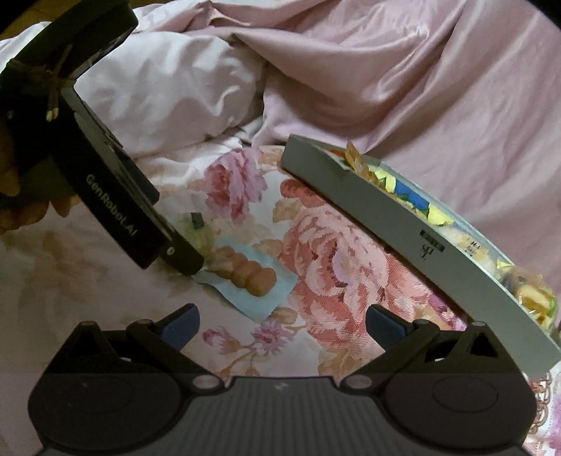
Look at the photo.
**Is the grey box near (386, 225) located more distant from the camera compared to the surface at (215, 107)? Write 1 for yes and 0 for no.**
0

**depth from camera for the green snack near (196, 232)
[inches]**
8.3 inches

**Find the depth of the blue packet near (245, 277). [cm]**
21.2 centimetres

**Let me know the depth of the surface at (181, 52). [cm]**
23.4 centimetres

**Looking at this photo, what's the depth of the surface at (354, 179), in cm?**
21.6 centimetres

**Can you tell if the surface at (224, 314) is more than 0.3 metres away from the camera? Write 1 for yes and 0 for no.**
0

